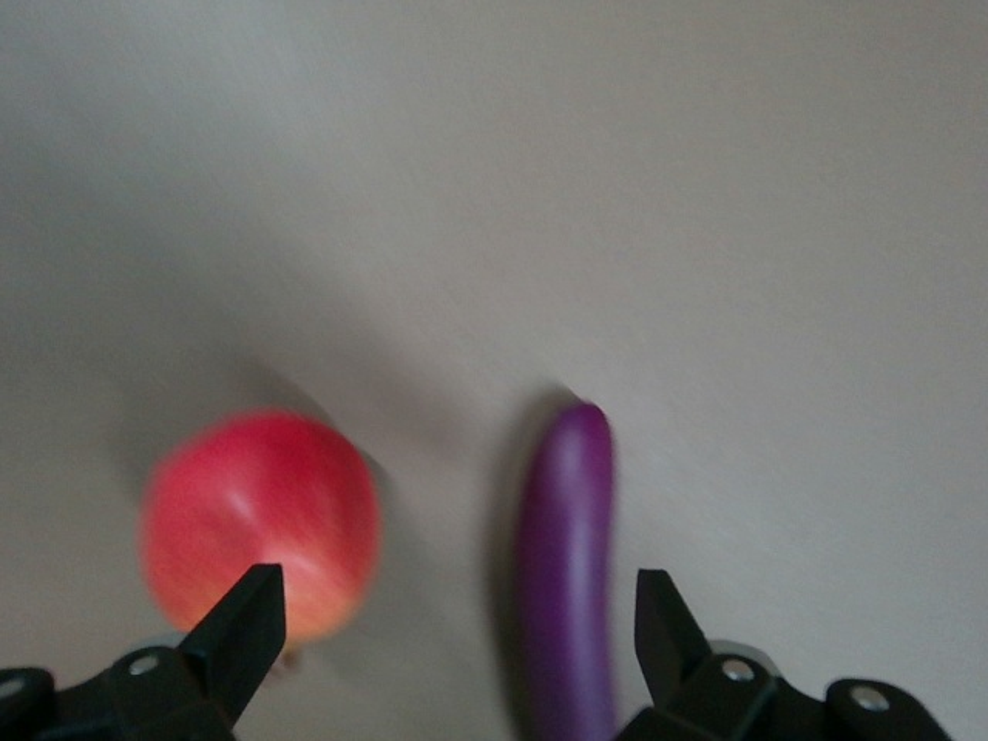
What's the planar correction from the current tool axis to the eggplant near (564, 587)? Right: 0.034 m, then down: 0.020 m.
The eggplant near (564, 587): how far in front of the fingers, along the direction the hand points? Approximately 0.054 m.
